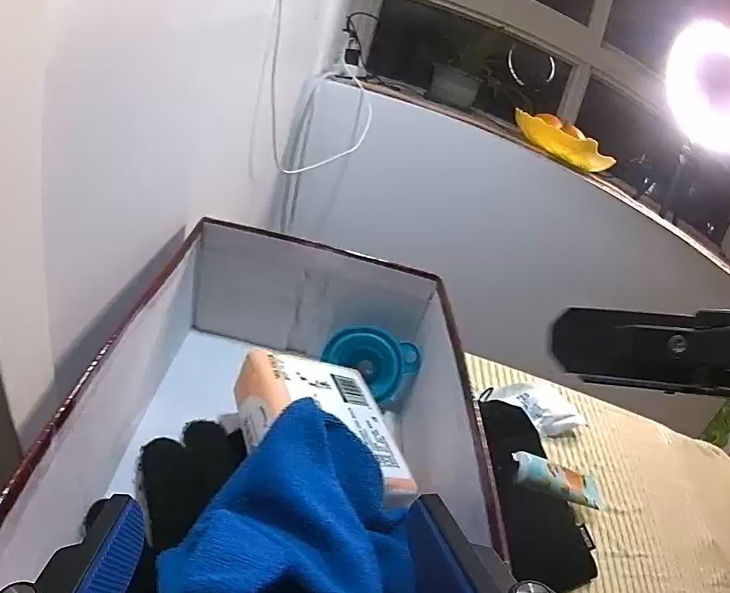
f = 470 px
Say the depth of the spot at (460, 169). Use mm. 740 millimetres.
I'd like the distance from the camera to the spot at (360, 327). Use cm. 35.6 centimetres.
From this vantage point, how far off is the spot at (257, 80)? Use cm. 40.2 centimetres.
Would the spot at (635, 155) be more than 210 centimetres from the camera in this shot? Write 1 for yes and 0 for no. 0
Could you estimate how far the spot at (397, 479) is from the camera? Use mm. 240 millimetres.
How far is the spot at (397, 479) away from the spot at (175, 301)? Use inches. 7.5 inches.
